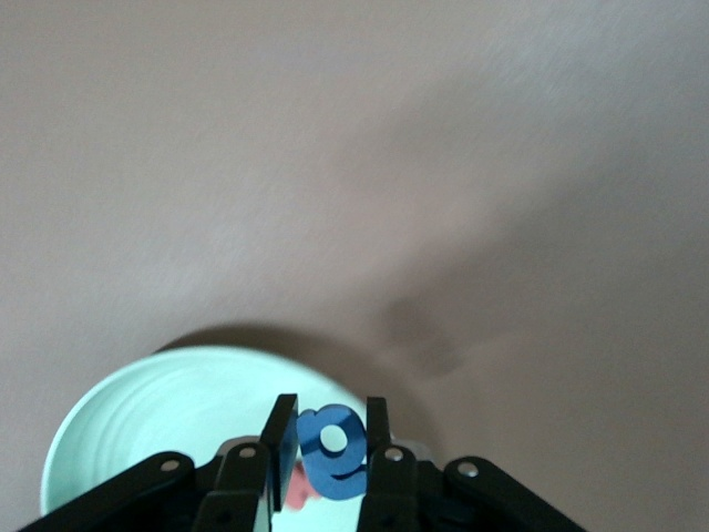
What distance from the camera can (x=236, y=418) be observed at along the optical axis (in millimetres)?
230

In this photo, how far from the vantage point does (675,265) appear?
20.4 centimetres

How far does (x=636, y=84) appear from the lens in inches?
7.51

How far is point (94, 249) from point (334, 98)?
14.6 cm

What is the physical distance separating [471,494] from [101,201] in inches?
8.48

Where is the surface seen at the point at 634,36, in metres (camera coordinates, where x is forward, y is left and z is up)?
(0.187, -0.122, 0.103)

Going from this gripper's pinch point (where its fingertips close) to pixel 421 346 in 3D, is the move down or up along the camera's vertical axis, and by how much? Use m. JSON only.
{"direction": "up", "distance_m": 0.024}

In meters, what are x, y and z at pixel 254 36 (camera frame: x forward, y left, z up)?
(0.198, 0.048, 0.109)

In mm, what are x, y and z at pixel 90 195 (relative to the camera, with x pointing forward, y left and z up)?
(218, 137, 38)

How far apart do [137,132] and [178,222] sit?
47 mm

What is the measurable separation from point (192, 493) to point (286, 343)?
0.12m

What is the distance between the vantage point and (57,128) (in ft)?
0.70

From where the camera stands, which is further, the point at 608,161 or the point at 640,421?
the point at 640,421

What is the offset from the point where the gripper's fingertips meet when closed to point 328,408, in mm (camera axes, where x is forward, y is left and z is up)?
(-15, 0, 14)

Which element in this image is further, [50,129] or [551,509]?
[50,129]

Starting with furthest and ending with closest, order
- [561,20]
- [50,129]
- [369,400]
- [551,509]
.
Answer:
[50,129]
[561,20]
[369,400]
[551,509]

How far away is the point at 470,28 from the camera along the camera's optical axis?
191 millimetres

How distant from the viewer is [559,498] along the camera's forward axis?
0.755ft

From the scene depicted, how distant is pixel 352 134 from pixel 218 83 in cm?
6.8

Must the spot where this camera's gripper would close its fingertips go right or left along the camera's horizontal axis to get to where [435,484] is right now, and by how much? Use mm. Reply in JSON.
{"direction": "right", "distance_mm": 31}

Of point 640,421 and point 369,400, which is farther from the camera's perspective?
point 640,421

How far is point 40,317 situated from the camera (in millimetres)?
232

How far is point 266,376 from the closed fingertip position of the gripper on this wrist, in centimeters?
6.7

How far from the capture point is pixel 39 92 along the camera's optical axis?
210 mm

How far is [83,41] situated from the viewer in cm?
20.4

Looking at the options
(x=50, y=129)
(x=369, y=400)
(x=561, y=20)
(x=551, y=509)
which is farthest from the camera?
(x=50, y=129)
